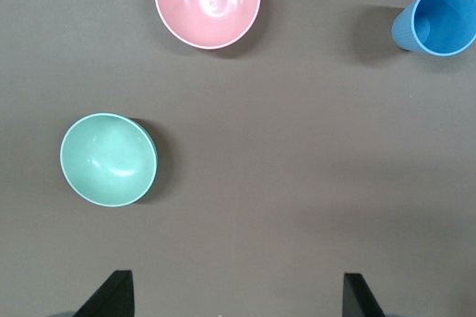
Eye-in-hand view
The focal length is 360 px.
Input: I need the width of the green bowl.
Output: The real-world width of the green bowl is close to 0.132 m.
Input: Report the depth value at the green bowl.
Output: The scene depth at the green bowl is 0.545 m.
